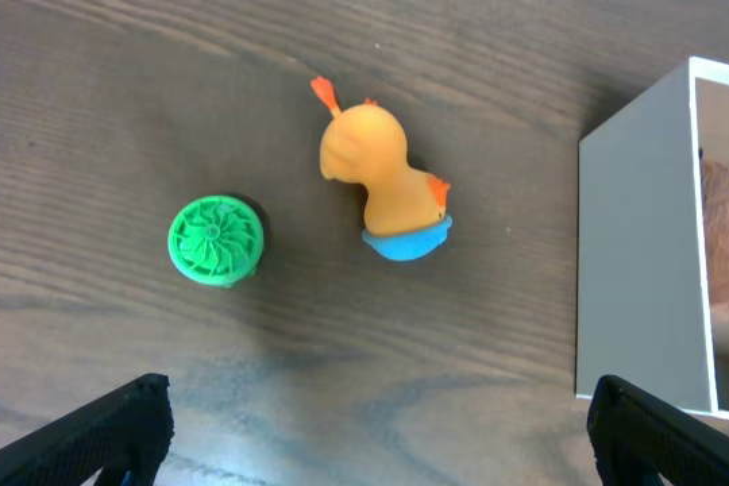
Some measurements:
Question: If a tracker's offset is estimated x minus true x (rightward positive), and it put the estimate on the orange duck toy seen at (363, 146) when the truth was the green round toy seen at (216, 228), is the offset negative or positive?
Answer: positive

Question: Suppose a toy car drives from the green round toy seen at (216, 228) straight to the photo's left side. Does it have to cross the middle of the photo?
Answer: no

